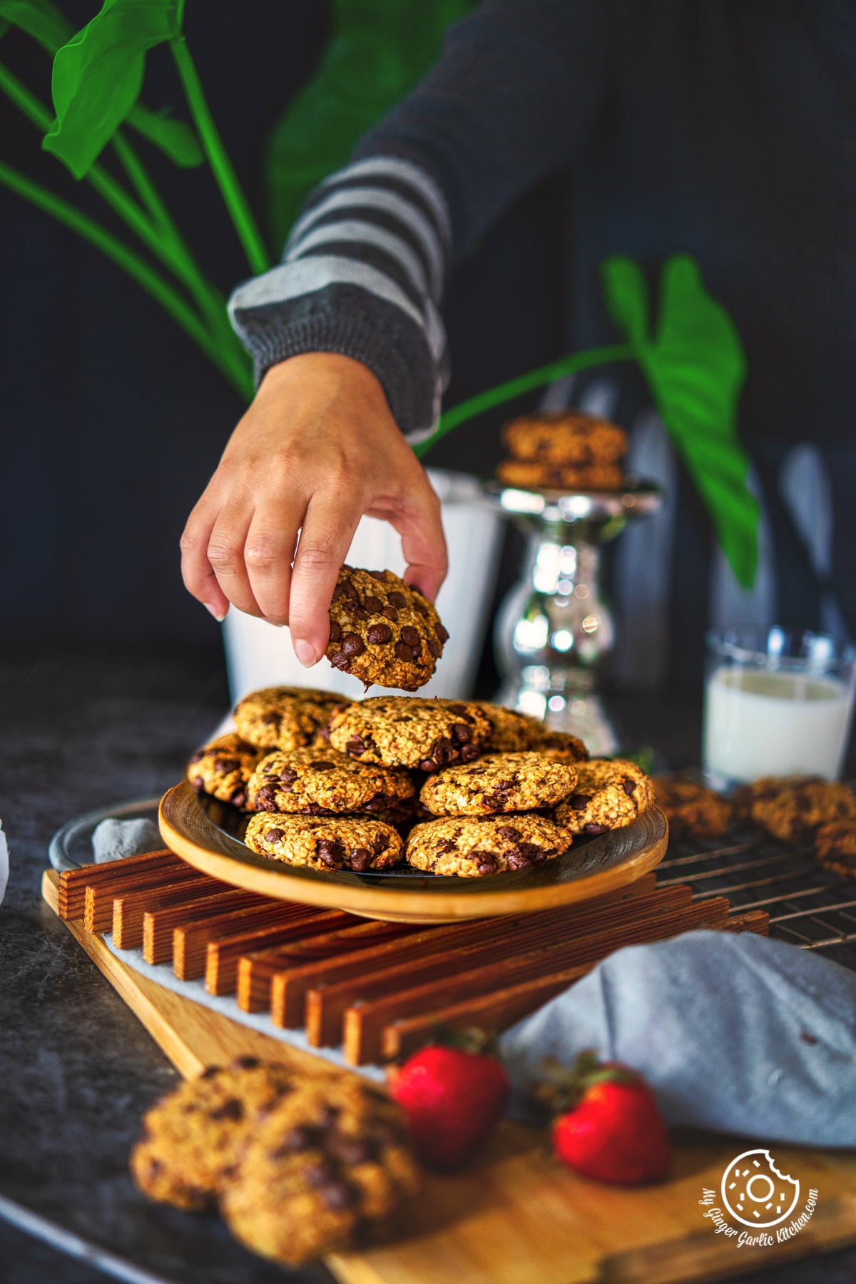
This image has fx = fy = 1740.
* **the chocolate chip cookie at column 321, row 1174 range from camera:** 53.6 centimeters.
* **Euclidean the strawberry at column 451, row 1101–the chocolate chip cookie at column 321, row 1174:** 6.1 centimeters.
* **depth of the wooden plate:** 69.8 centimeters.
* **Distance (the wooden slatted trivet at column 362, row 954, the wooden plate at column 412, row 885):** 3.8 centimeters.
* **est. distance the silver cake stand at column 562, row 605 to the spot at column 683, row 504:** 28.4 centimeters.
* **Euclidean distance the spot at column 138, row 965 to the spot at column 174, row 953:** 1.7 centimeters.
